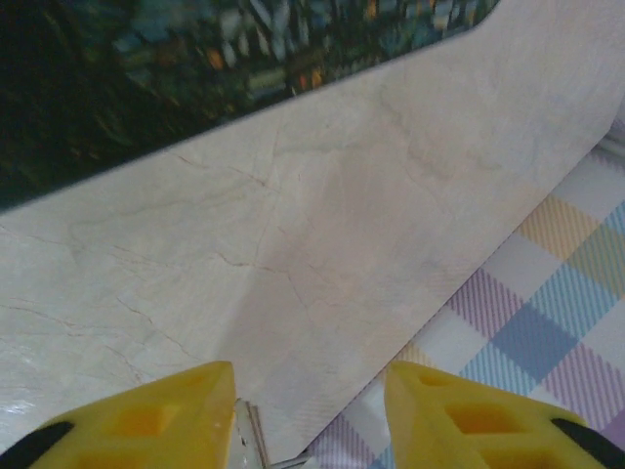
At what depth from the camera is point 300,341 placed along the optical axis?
345 millimetres

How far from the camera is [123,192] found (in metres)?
0.152

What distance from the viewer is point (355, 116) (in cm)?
21.0

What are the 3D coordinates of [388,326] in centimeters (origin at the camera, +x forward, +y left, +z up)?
(48.2, -10.2, -11.5)

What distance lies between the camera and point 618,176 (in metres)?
0.624

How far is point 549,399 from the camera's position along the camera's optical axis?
22.06 inches

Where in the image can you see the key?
[252, 434]

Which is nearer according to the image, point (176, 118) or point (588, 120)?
point (176, 118)

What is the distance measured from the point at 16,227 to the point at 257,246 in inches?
4.63

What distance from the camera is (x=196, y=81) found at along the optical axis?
6.5 centimetres

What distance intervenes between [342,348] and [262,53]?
0.392 m

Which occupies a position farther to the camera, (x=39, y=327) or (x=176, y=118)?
(x=39, y=327)

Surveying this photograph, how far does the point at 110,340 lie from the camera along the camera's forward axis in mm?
197

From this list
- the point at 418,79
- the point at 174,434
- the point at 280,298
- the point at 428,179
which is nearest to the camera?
the point at 174,434

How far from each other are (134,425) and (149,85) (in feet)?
0.199

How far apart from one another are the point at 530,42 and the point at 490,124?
0.211ft

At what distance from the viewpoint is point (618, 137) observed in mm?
605

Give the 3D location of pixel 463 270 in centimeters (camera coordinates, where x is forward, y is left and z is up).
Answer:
(54.6, -22.3, -4.9)
